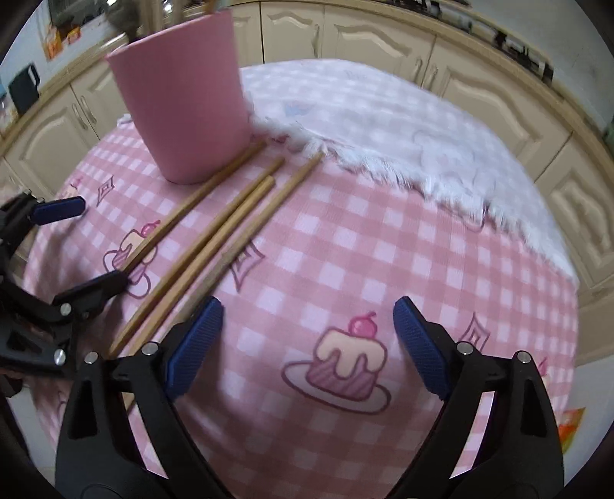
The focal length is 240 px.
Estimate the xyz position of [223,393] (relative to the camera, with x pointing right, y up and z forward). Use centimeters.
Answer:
(-4.2, -7.7, 9.2)

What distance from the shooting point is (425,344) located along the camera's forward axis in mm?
78

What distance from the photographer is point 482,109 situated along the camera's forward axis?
1.329 ft

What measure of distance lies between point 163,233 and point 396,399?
166 mm

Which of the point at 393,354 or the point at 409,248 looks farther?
the point at 409,248

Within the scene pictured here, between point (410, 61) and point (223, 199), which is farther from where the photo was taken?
point (410, 61)

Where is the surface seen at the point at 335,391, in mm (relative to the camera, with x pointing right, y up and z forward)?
(13, -74, 95)

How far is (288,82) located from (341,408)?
285 millimetres

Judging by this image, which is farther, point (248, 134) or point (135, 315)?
point (248, 134)

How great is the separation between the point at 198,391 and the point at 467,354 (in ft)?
0.40

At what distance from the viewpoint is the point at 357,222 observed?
139 millimetres

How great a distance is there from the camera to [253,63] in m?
0.91

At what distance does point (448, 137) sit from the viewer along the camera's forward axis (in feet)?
0.60

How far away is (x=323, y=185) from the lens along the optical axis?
0.15 meters

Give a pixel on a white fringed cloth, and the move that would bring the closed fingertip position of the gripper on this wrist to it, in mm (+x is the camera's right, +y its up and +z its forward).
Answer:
[383,127], offset (64, 131, 54)

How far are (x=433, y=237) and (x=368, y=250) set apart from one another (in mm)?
46

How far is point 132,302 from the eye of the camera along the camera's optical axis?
110 mm

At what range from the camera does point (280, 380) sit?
0.10 meters
